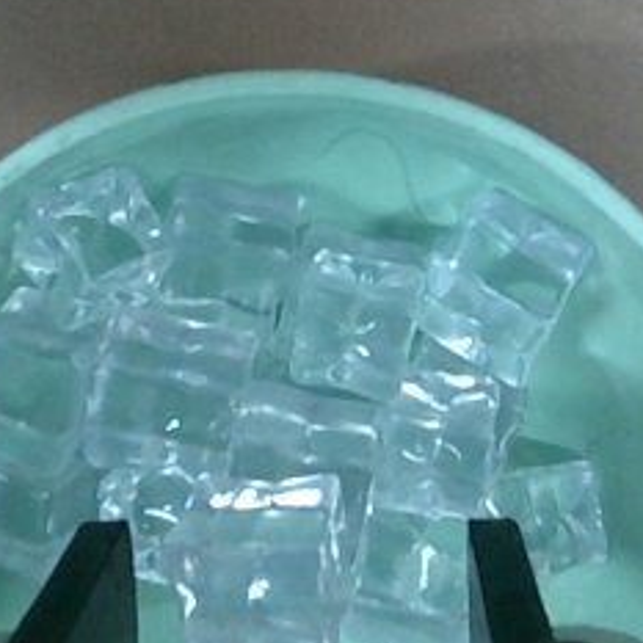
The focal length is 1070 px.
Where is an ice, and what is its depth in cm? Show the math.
Location: (506, 269)
Endpoints: (438, 251), (557, 315)
Size in the image = √((557 - 438)² + (315 - 251)²) = 135 px
True size ≈ 2.3 cm
Distance from the camera = focal length · true size / size in the image = 1070 · 2.3 / 135 = 18.2 cm
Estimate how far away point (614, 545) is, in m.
0.183
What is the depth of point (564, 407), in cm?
18.6
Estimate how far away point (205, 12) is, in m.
0.192
